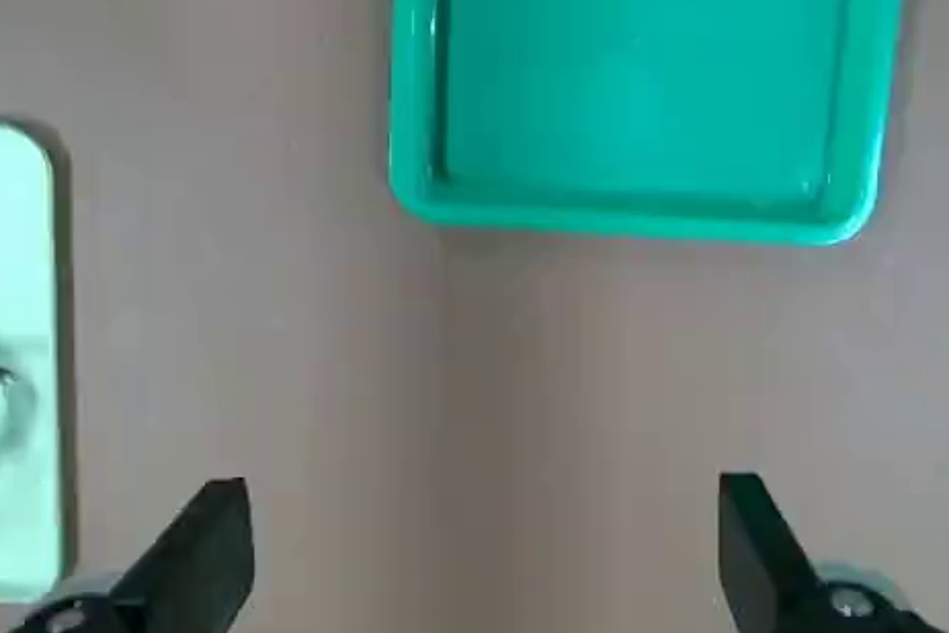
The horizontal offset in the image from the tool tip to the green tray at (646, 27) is 8.4 cm to the right.
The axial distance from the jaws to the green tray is 41.3 cm.
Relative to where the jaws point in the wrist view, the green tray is 12.9 cm up.
